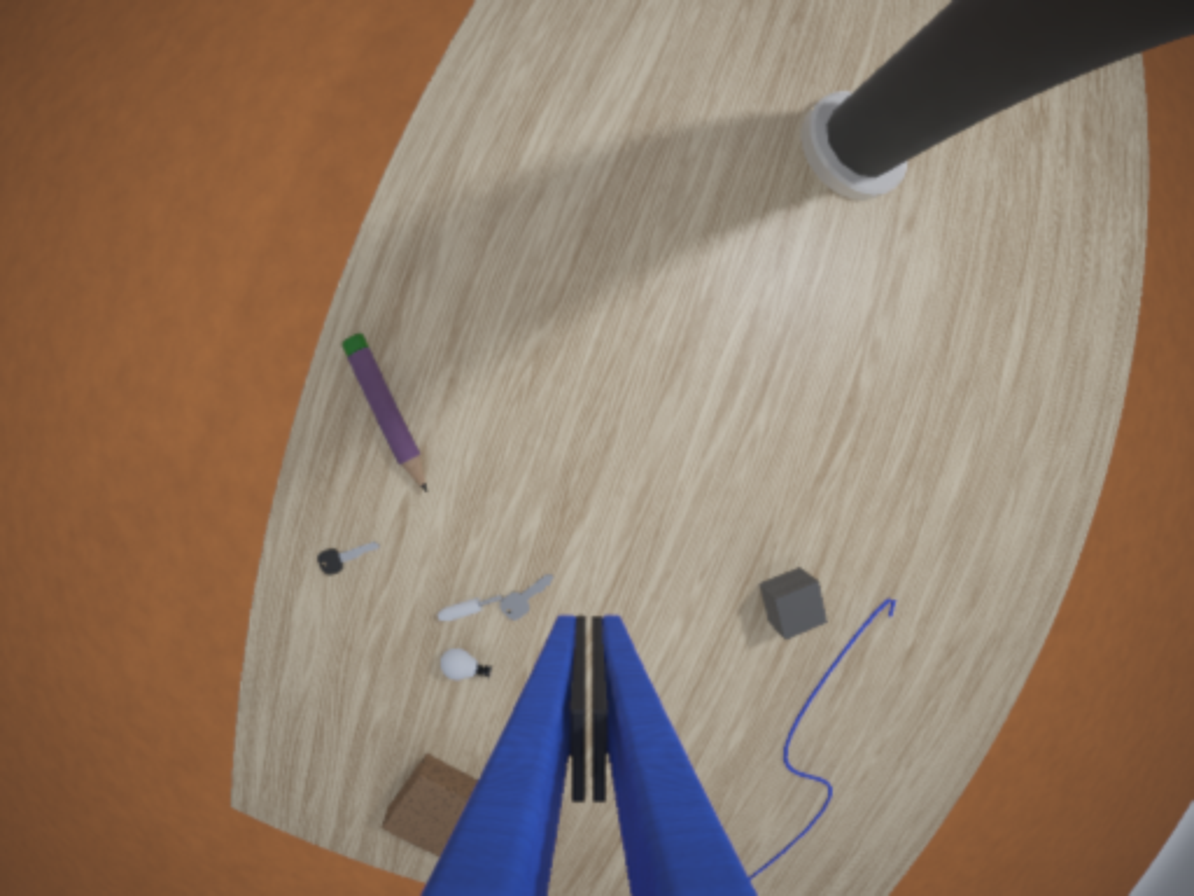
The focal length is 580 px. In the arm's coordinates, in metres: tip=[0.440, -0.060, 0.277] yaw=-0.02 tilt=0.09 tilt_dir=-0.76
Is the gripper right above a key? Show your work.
Key: pixel (521, 598)
Where the gripper would land: (562, 471)
Offset right in the picture ≈ -0.030 m
Offset up in the picture ≈ -0.093 m
Picture right, in the arm's axes = (cos(yaw), sin(yaw)) = (cos(-0.02), sin(-0.02)) = (1.000, -0.020)
Picture up, in the arm's axes = (-sin(yaw), cos(yaw)) = (0.020, 1.000)
Move = offset right · picture right + offset up · picture up = -0.030 · (1.000, -0.020) + (-0.093) · (0.020, 1.000) = (-0.032, -0.092) m
New position = tip + move = (0.440, -0.060) + (-0.032, -0.092) = (0.408, -0.152) m
Length of the move = √((-0.032)² + (-0.092)²) = 0.097 m
Lined up (within 0.02 m)? 0.097 ≥ 0.02, so no
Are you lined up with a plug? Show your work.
Plug: pixel (465, 607)
Where the gripper would land: (562, 471)
Offset right in the picture ≈ -0.070 m
Offset up in the picture ≈ -0.097 m
Picture right, in the arm's axes = (cos(yaw), sin(yaw)) = (cos(-0.02), sin(-0.02)) = (1.000, -0.020)
Picture up, in the arm's axes = (-sin(yaw), cos(yaw)) = (0.020, 1.000)
Move = offset right · picture right + offset up · picture up = -0.070 · (1.000, -0.020) + (-0.097) · (0.020, 1.000) = (-0.072, -0.096) m
New position = tip + move = (0.440, -0.060) + (-0.072, -0.096) = (0.368, -0.156) m
Length of the move = √((-0.072)² + (-0.096)²) = 0.120 m
Lined up (within 0.02 m)? 0.120 ≥ 0.02, so no
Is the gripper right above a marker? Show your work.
Marker: pixel (383, 407)
Where the gripper would land: (562, 471)
Offset right in the picture ≈ -0.121 m
Offset up in the picture ≈ 0.046 m
Picture right, in the arm's axes = (cos(yaw), sin(yaw)) = (cos(-0.02), sin(-0.02)) = (1.000, -0.020)
Picture up, in the arm's axes = (-sin(yaw), cos(yaw)) = (0.020, 1.000)
Move = offset right · picture right + offset up · picture up = -0.121 · (1.000, -0.020) + 0.046 · (0.020, 1.000) = (-0.120, 0.048) m
New position = tip + move = (0.440, -0.060) + (-0.120, 0.048) = (0.320, -0.012) m
Length of the move = √((-0.120)² + 0.048²) = 0.129 m
Lined up (within 0.02 m)? 0.129 ≥ 0.02, so no
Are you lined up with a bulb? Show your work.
Bulb: pixel (462, 666)
Where the gripper would land: (562, 471)
Offset right in the picture ≈ -0.073 m
Offset up in the picture ≈ -0.138 m
Picture right, in the arm's axes = (cos(yaw), sin(yaw)) = (cos(-0.02), sin(-0.02)) = (1.000, -0.020)
Picture up, in the arm's axes = (-sin(yaw), cos(yaw)) = (0.020, 1.000)
Move = offset right · picture right + offset up · picture up = -0.073 · (1.000, -0.020) + (-0.138) · (0.020, 1.000) = (-0.076, -0.137) m
New position = tip + move = (0.440, -0.060) + (-0.076, -0.137) = (0.364, -0.197) m
Length of the move = √((-0.076)² + (-0.137)²) = 0.157 m
Lined up (within 0.02 m)? 0.157 ≥ 0.02, so no
